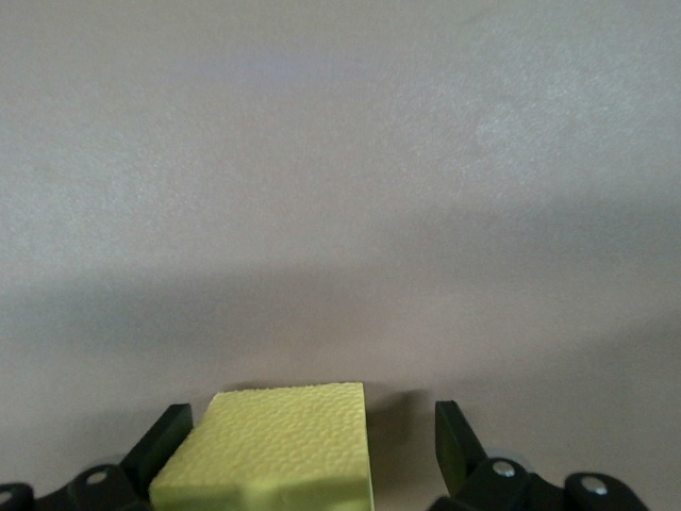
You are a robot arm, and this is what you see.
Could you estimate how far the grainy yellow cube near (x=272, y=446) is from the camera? 4.9 inches
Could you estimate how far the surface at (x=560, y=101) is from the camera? 6.0 inches
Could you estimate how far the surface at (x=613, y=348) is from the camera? 6.3 inches
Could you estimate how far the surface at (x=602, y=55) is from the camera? 5.9 inches
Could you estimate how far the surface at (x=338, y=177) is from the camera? 6.2 inches
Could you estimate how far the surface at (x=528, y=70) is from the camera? 5.9 inches
